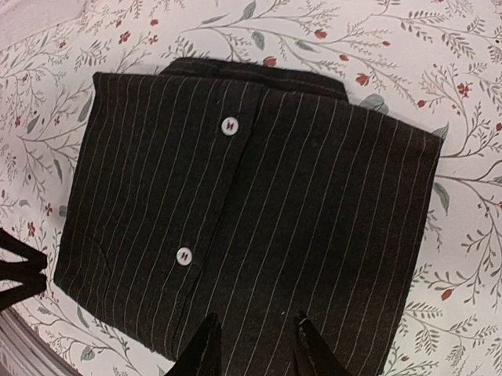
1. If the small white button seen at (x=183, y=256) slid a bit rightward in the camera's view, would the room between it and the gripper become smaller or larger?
smaller
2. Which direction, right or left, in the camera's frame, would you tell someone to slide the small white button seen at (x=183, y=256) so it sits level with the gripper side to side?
right
